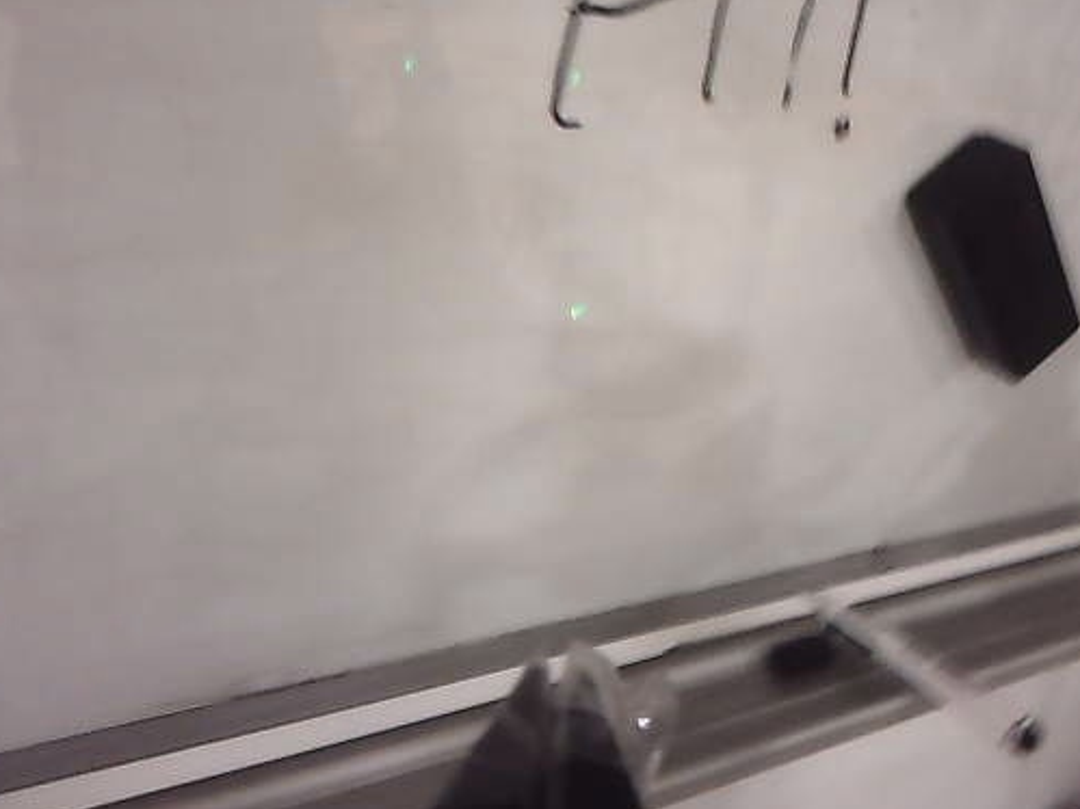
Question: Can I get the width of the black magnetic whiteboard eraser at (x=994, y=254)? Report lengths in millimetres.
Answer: Approx. 59 mm.

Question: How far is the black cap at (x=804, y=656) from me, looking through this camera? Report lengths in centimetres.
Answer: Approx. 49.4 cm.

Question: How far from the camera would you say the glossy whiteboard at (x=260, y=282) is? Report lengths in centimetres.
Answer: Approx. 32.0 cm.

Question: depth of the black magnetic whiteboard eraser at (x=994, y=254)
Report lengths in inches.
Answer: Approx. 17.5 in.

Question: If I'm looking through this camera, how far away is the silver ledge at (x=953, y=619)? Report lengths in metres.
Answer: Approx. 0.526 m.

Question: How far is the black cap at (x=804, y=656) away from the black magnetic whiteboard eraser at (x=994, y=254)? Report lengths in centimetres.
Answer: Approx. 22.0 cm.

